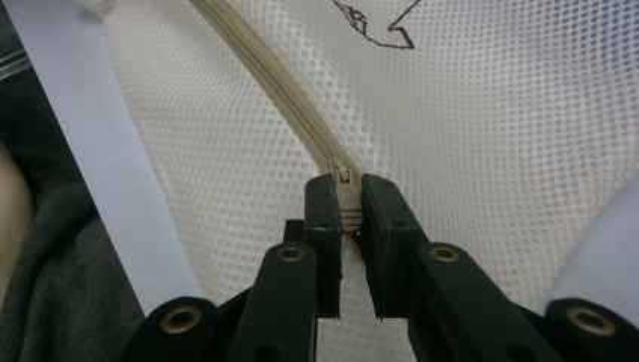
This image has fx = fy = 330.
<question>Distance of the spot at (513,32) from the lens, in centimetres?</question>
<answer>about 17.5 cm</answer>
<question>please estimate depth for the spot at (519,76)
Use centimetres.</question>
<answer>about 16.7 cm</answer>
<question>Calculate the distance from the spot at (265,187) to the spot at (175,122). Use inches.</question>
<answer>about 2.7 in</answer>
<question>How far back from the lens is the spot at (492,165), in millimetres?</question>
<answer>about 153 mm</answer>
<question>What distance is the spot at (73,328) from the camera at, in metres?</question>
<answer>about 0.181 m</answer>
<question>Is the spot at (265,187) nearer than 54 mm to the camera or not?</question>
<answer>no</answer>
